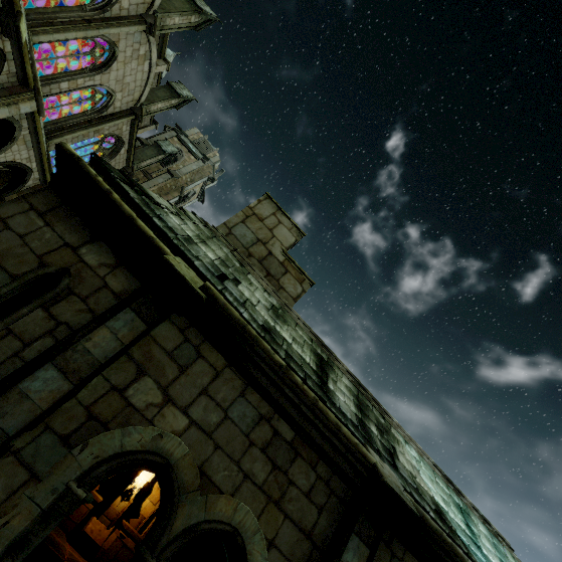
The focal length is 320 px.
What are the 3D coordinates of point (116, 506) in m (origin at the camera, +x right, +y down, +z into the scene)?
(-6.00, 8.22, 11.86)

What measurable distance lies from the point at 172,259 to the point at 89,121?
2133cm

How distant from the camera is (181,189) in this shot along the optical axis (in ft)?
109

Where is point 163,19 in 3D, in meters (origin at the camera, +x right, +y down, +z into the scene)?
(-6.42, -14.29, 17.87)

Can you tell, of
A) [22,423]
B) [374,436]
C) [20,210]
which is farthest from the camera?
[374,436]

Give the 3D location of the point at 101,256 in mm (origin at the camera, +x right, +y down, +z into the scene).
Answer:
(-2143, -285, 3899)

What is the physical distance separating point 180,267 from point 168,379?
130 centimetres

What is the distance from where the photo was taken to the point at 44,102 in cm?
2579

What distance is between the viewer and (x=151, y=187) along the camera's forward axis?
30197 millimetres

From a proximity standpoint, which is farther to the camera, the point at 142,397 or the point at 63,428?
the point at 142,397

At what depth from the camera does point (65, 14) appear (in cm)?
1439

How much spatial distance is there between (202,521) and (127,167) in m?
28.6

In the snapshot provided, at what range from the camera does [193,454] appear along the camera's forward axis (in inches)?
135

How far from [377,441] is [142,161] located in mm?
28661

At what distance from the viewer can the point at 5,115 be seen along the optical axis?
12.2 m

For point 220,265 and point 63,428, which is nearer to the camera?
point 63,428

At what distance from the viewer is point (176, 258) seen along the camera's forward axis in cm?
409

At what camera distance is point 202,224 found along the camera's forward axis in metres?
5.87

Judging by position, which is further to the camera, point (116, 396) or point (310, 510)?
point (310, 510)

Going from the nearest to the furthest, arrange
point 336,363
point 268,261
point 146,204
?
1. point 146,204
2. point 336,363
3. point 268,261

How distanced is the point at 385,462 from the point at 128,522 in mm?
12254

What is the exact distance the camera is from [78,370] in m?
3.29

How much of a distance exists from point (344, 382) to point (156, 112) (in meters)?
24.7
